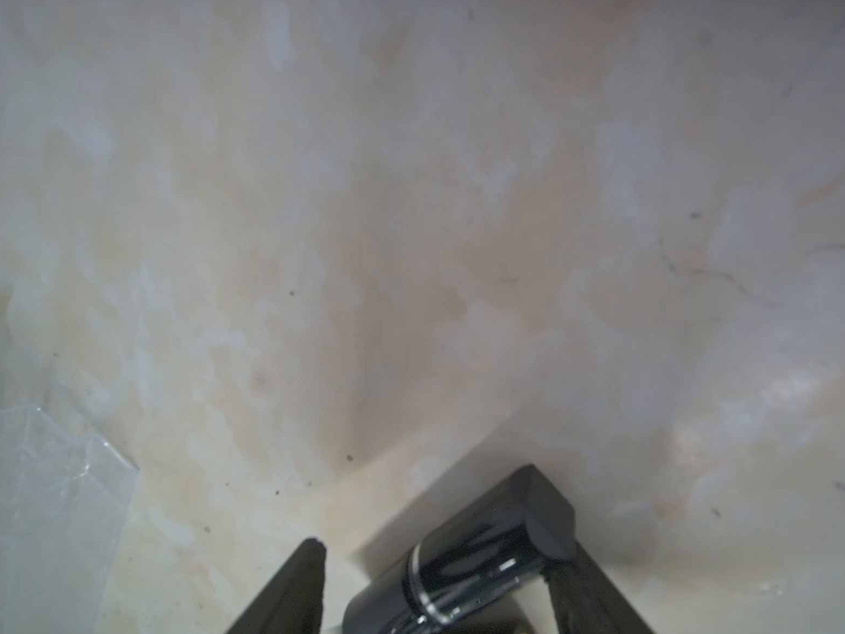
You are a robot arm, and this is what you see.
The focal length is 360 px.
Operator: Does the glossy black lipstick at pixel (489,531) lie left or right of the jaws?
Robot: right
